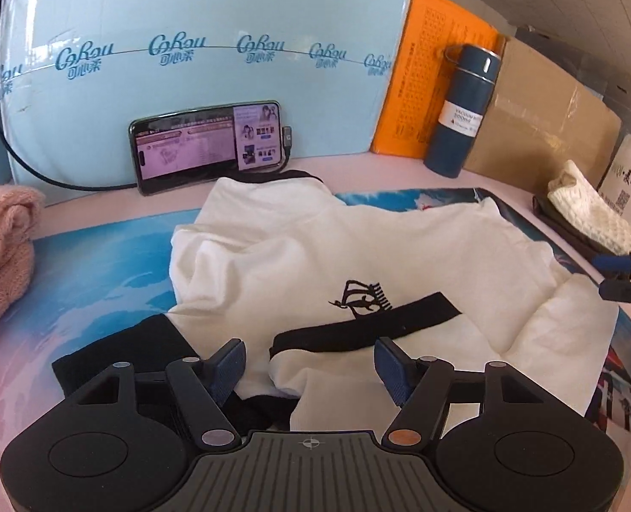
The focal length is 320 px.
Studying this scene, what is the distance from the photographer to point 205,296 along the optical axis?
173 millimetres

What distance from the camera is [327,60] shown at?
32.7 cm

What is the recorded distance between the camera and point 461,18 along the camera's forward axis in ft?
1.185

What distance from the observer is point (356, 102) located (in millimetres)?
394

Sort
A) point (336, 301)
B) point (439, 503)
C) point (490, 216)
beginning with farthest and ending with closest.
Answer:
1. point (490, 216)
2. point (336, 301)
3. point (439, 503)

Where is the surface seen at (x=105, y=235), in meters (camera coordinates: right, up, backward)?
(-0.169, 0.018, -0.216)

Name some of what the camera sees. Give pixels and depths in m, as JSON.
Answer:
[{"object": "printed mat", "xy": [98, 264], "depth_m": 0.192}, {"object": "white shirt", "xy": [295, 264], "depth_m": 0.206}]

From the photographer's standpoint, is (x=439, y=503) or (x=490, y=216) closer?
(x=439, y=503)

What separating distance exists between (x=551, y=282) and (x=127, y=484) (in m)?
0.369

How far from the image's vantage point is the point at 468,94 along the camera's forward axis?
1.284 feet

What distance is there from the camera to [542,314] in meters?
0.224

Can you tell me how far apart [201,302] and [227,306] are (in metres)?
0.015

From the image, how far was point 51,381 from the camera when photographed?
0.383 feet

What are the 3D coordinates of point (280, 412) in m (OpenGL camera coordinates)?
(-0.016, -0.070, -0.129)

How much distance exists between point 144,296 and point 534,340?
0.284 meters

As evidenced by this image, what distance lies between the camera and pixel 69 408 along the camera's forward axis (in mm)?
55

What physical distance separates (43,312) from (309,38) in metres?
0.358

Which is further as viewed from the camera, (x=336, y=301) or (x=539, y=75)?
(x=539, y=75)
